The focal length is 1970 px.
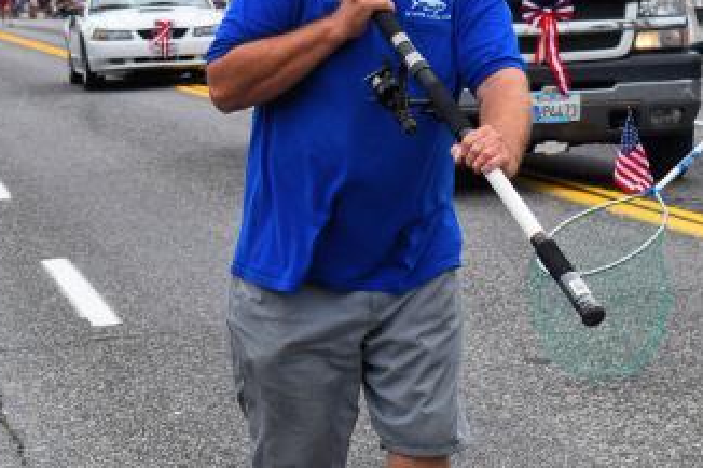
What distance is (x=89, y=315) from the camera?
9.05 meters

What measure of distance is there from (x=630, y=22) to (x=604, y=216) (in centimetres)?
739

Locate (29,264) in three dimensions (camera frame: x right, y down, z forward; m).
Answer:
(-1.77, 0.17, 10.71)

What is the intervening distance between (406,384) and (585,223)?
1.11 m

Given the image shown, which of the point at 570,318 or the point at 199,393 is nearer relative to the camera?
the point at 570,318

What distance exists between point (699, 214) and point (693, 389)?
177 inches

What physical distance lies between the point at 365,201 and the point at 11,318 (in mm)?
5189

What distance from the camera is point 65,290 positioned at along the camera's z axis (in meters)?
9.78

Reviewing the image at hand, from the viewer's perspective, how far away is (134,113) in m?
21.2

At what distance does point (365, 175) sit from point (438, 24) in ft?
1.21

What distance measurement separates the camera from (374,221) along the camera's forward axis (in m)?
4.18

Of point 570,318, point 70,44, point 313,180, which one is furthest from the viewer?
point 70,44

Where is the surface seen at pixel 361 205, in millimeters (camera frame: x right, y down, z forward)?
(20, -59, 4179)

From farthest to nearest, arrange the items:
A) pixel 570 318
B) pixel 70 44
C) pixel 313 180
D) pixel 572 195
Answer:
pixel 70 44 → pixel 572 195 → pixel 570 318 → pixel 313 180

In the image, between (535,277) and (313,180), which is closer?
(313,180)

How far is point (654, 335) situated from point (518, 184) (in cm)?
781

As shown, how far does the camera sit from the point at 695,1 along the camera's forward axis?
39799 mm

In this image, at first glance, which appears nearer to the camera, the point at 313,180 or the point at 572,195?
the point at 313,180

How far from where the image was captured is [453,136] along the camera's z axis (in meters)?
4.14

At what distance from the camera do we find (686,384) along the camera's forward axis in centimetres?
726

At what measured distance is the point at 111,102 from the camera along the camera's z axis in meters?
23.2

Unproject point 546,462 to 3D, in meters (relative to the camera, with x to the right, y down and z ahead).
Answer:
(0.61, 0.72, 6.21)

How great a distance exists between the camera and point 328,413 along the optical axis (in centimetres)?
433
